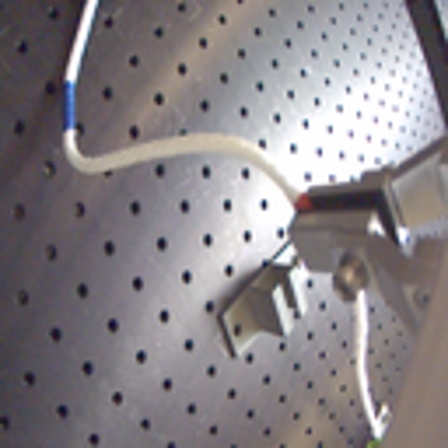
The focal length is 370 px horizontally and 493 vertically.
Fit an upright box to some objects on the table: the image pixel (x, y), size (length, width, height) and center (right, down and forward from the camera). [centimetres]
gray metal bracket: [278, 295], [8.4, 4.6, 3.0], [4.0, 4.4, 27.0] cm

